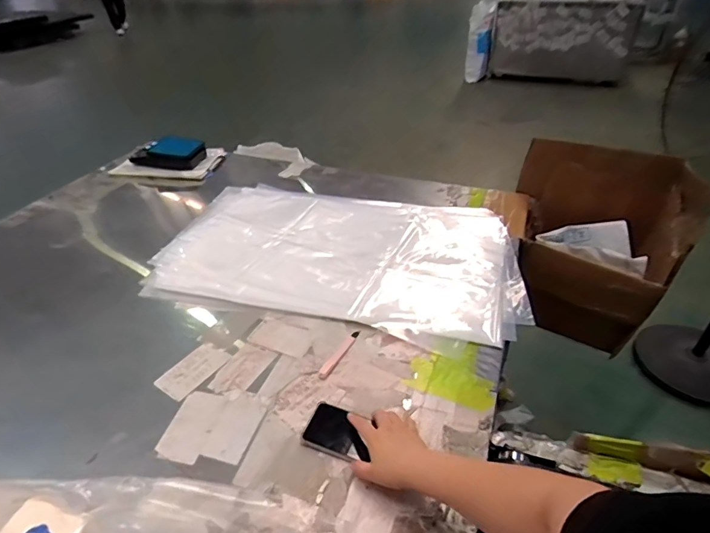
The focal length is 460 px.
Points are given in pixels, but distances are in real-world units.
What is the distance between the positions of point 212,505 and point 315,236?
2.181 ft

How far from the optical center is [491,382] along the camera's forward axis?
2.686 ft

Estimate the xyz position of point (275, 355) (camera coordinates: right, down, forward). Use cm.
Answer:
(-15.2, 17.0, 87.4)

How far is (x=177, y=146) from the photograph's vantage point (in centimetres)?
143.0

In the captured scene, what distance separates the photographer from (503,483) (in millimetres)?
499

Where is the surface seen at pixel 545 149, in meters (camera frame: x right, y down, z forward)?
(0.526, -0.325, 1.268)

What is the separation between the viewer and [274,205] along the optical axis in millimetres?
1287

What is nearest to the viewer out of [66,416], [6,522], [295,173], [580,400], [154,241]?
[6,522]

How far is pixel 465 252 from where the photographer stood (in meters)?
1.108

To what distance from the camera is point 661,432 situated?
161.2cm

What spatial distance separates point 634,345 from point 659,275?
2.439 feet

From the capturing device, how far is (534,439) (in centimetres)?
71.8

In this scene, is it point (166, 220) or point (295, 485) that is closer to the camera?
point (295, 485)

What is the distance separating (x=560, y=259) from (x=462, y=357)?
498 millimetres

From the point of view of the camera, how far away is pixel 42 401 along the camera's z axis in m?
0.839

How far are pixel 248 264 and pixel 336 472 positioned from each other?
0.554 metres

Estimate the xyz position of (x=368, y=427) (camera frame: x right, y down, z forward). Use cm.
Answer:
(2.0, 23.8, 67.7)

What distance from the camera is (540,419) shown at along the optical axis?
1662 millimetres

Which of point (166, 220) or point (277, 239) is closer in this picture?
point (277, 239)

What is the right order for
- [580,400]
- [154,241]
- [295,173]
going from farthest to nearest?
1. [154,241]
2. [580,400]
3. [295,173]

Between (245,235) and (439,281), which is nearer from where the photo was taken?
(439,281)

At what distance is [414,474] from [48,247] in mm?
1063

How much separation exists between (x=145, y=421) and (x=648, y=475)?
0.781 m
